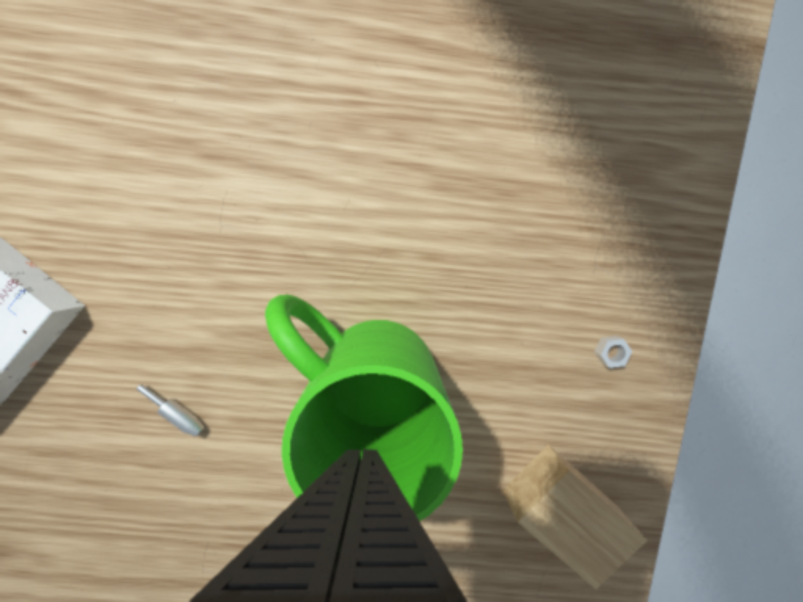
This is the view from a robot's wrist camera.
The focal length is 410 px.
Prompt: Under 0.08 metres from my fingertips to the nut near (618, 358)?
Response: Nope.

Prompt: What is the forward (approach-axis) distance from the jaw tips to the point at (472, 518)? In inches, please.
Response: Roughly 5 inches.

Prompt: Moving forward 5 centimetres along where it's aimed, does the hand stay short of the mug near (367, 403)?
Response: Yep.

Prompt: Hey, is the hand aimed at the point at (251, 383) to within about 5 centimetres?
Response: Nope.

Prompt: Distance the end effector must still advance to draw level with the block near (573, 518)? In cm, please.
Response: Roughly 10 centimetres.

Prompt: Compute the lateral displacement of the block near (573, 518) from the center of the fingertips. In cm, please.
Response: Right 11 centimetres.

